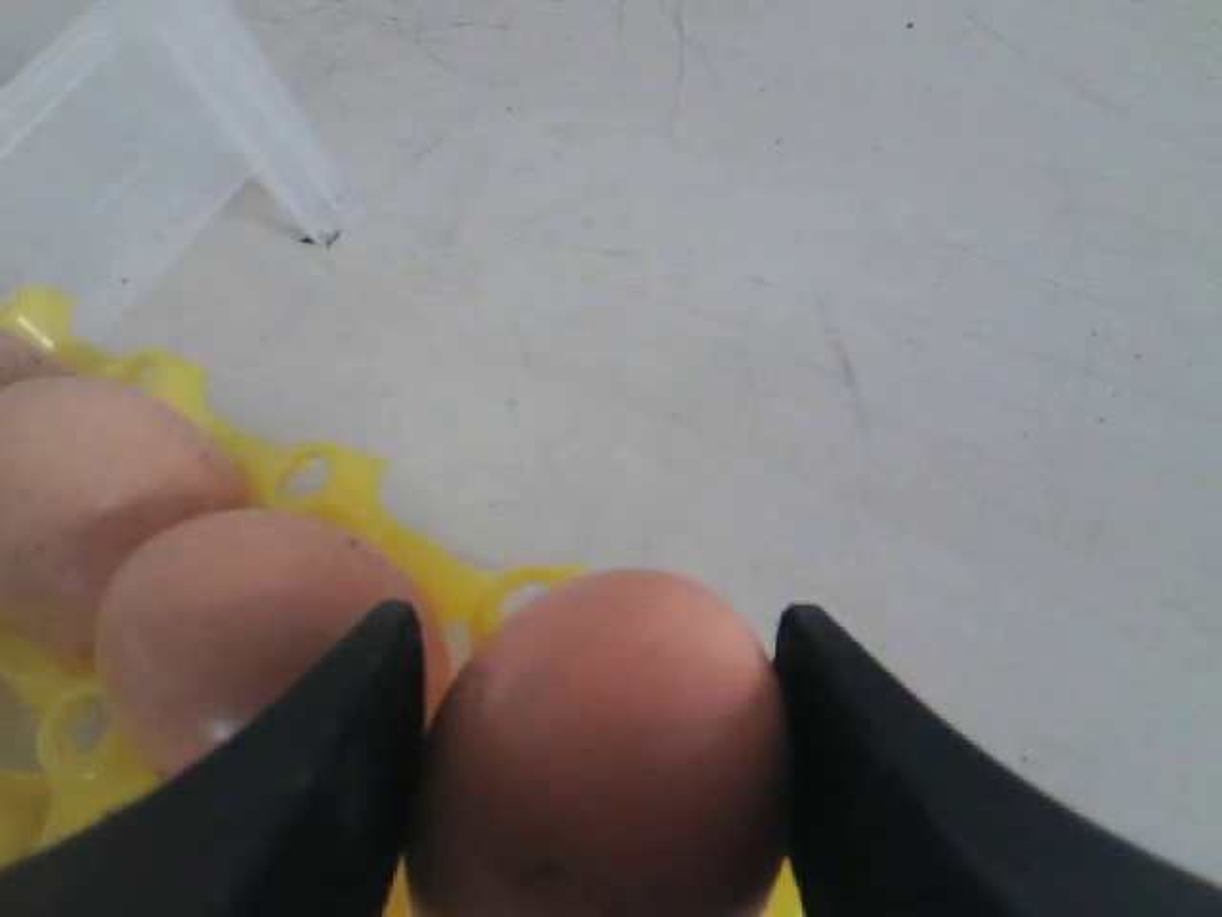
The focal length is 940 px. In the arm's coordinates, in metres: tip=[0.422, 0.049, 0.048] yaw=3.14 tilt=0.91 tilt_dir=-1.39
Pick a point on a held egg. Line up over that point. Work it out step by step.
Held egg: pixel (602, 746)
Going straight down, the gripper lands at: (603, 670)
Error right in the picture ≈ 0.005 m
Error up in the picture ≈ -0.014 m
Picture right, in the arm's axes = (cos(yaw), sin(yaw)) = (cos(3.14), sin(3.14)) = (-1.000, 0.002)
Picture up, in the arm's axes = (-sin(yaw), cos(yaw)) = (-0.002, -1.000)
Move = error right * picture right + error up * picture up = 0.005 * (-1.000, 0.002) + (-0.014) * (-0.002, -1.000) = (-0.005, 0.014) m
New position = tip + move = (0.422, 0.049) + (-0.005, 0.014) = (0.417, 0.063) m
Distance to move = sqrt((-0.005)^2 + 0.014^2) = 0.015 m
Already lined up (within 0.02 m)? 0.015 < 0.02, so yes
